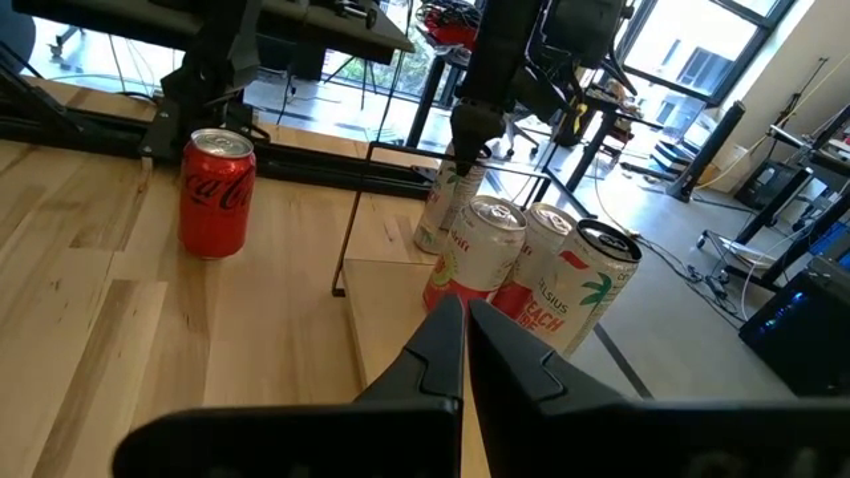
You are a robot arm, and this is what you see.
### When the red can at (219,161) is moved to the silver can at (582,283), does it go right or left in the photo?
right

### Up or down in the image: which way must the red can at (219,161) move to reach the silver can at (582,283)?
down

